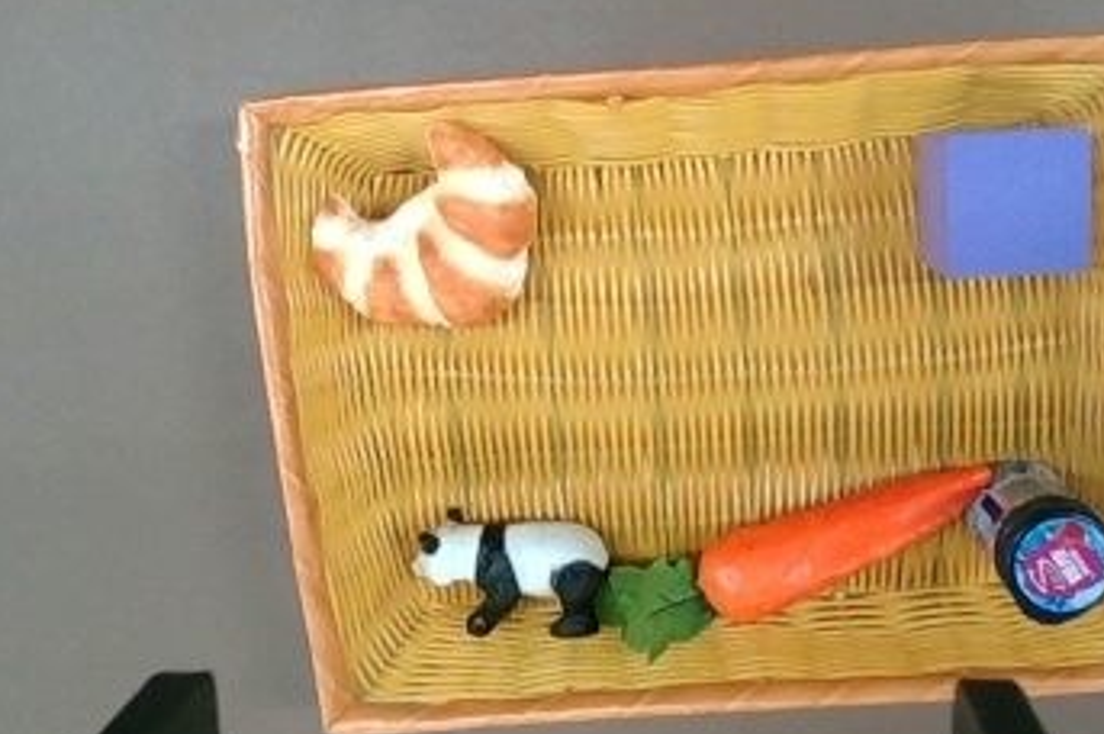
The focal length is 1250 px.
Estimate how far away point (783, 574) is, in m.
0.568
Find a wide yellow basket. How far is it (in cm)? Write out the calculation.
Pixel: (729, 349)
Opposite edges: (709, 67), (751, 706)
Apparent size = sqrt((751 - 709)**2 + (706 - 67)**2) = 640 px
Actual size ~ 27.8 cm
Depth = focal length * actual size / apparent size = 1250 * 27.8 / 640 = 54.3 cm
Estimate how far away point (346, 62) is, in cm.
59.1
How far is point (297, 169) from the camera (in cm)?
55.2
